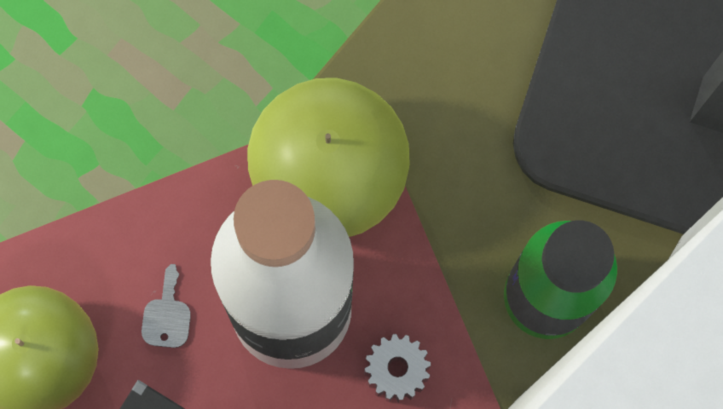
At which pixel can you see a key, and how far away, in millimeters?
(166, 316), 865 millimeters

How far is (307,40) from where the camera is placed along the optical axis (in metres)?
1.552

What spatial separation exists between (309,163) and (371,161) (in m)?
0.029

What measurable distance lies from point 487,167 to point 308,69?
67.7 cm

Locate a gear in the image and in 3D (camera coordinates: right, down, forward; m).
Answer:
(407,358), at (0.022, 0.075, 0.847)

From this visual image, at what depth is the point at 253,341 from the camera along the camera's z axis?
786 mm

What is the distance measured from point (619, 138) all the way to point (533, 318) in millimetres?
115

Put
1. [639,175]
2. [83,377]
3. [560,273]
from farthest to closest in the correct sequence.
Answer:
1. [639,175]
2. [83,377]
3. [560,273]

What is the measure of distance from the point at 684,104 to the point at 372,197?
177mm

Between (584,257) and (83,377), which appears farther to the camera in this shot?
(83,377)

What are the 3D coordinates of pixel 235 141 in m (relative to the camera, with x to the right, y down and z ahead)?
(-0.110, -0.056, 1.533)

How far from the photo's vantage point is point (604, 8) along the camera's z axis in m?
0.894

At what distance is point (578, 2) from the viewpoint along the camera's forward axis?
35.20 inches

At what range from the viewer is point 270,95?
5.057 feet

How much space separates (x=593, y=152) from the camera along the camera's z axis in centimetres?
87.8

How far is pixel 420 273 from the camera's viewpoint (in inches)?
34.39

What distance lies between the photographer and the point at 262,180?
32.54 inches

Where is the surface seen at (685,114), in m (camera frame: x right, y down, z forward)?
(0.164, -0.046, 0.883)

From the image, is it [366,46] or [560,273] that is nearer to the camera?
[560,273]
